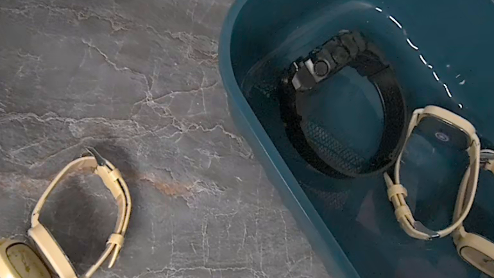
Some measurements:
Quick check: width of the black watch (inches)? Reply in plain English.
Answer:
Just about 3.1 inches.
